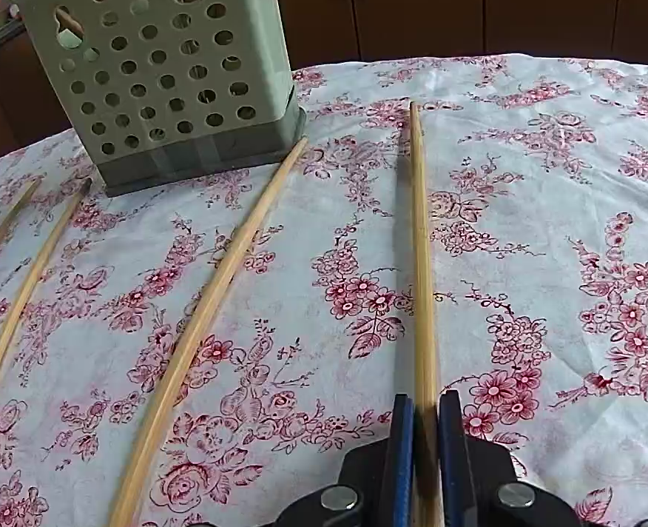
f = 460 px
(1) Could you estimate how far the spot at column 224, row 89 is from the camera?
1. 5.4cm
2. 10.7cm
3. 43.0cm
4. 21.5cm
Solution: 4. 21.5cm
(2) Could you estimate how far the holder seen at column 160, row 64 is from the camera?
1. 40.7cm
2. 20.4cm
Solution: 2. 20.4cm
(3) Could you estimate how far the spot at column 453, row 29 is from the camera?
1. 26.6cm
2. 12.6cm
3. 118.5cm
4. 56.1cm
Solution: 3. 118.5cm
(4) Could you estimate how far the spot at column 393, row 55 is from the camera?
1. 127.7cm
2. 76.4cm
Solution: 1. 127.7cm
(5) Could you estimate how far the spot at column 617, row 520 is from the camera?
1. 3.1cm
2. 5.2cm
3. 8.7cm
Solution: 3. 8.7cm
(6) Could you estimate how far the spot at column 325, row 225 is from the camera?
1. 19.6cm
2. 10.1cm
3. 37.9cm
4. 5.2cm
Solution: 1. 19.6cm
